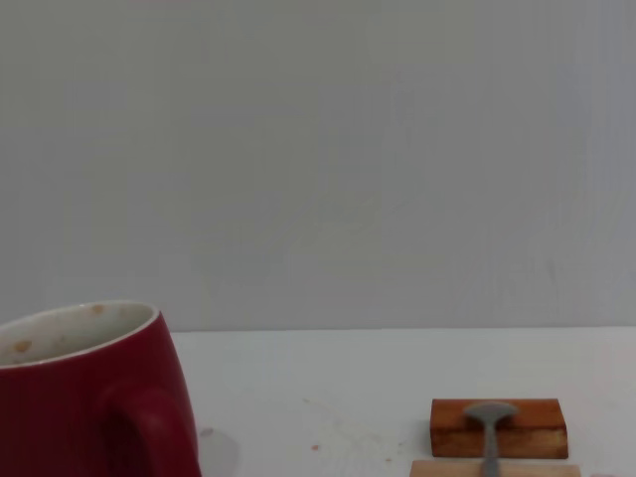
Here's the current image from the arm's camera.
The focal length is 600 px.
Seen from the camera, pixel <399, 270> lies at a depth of 0.448m.
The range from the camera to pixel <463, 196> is 0.423m.
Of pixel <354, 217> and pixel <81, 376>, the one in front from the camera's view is pixel <81, 376>.
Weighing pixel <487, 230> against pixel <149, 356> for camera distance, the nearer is pixel <149, 356>.
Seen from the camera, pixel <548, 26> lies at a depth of 0.381m.
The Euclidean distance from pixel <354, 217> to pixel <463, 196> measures 0.080m.
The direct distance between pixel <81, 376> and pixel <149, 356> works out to 0.026m.
